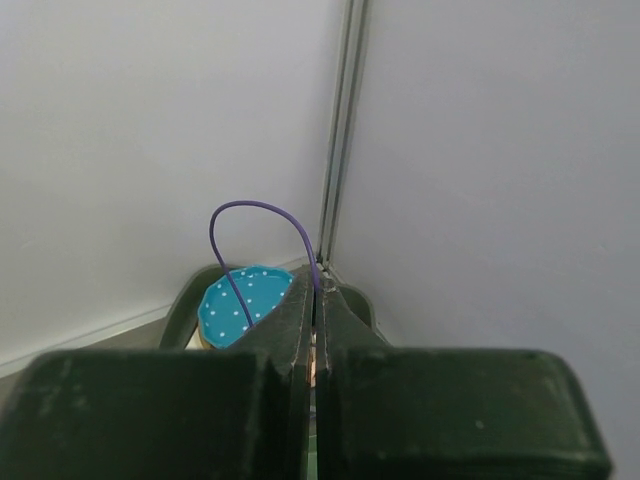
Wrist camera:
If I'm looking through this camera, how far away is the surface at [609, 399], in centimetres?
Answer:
43.5 cm
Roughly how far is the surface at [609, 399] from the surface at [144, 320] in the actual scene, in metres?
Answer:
0.720 m
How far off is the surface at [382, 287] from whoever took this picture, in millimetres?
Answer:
765 mm
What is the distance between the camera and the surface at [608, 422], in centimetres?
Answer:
44.5 cm
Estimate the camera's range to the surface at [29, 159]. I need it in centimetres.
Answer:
48.9 cm
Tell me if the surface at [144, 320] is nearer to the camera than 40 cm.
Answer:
no
